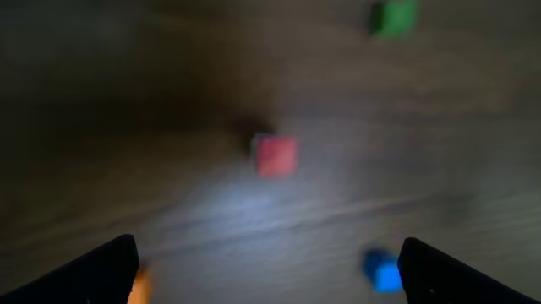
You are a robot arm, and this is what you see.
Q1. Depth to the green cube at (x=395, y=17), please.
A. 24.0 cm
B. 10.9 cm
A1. A.

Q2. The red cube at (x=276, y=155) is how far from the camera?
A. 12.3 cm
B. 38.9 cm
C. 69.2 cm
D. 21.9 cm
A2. D.

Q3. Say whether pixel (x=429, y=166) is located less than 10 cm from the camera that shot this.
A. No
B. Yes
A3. A.

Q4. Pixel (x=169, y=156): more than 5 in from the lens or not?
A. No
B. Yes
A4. B.

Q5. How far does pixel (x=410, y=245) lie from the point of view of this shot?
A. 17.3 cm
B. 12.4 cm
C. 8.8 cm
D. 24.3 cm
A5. C.

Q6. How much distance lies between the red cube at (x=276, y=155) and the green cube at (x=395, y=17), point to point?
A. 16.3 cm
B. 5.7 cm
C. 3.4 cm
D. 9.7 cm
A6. A.

